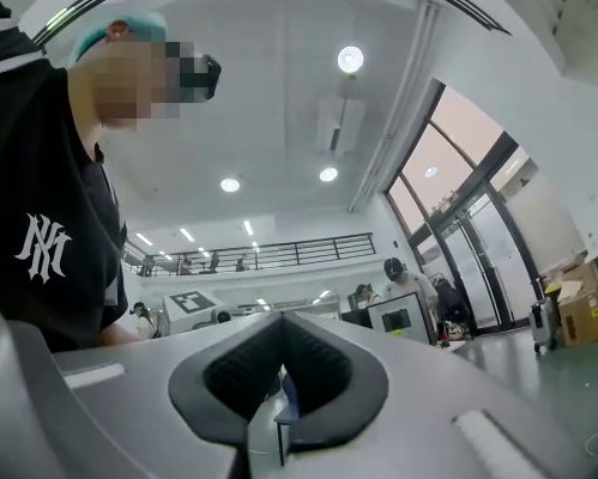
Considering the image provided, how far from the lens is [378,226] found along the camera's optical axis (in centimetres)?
565.2

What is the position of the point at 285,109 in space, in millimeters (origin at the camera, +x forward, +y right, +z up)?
(3663, -269, 3057)

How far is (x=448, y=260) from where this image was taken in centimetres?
338.1

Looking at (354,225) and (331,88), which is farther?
(354,225)

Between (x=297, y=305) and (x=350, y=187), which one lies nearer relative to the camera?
(x=350, y=187)

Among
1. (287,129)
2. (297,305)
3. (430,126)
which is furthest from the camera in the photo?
(297,305)

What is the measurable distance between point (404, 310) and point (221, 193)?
5679 mm

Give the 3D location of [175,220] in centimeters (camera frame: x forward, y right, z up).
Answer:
(605.4, -471.5, 64.8)

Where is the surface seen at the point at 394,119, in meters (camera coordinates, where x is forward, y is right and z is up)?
(3.397, 2.235, 2.672)

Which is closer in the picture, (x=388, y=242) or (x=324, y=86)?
(x=324, y=86)

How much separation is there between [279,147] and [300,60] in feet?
7.242

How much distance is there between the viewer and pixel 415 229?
4438mm

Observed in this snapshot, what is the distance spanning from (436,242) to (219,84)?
5.990 m

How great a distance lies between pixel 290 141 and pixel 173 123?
3054 mm

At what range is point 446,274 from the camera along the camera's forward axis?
345.0 cm

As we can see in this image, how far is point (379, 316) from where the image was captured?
53.69 inches

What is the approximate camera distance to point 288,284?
533.7 centimetres

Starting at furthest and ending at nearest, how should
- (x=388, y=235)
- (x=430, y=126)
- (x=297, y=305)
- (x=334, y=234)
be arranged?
(x=297, y=305) > (x=334, y=234) > (x=388, y=235) > (x=430, y=126)

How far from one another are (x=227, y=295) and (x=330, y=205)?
4847 millimetres

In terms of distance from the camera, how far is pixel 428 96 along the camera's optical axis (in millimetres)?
2685

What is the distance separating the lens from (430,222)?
148.32 inches

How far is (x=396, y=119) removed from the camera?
11.161ft

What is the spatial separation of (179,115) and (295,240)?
4.865 metres
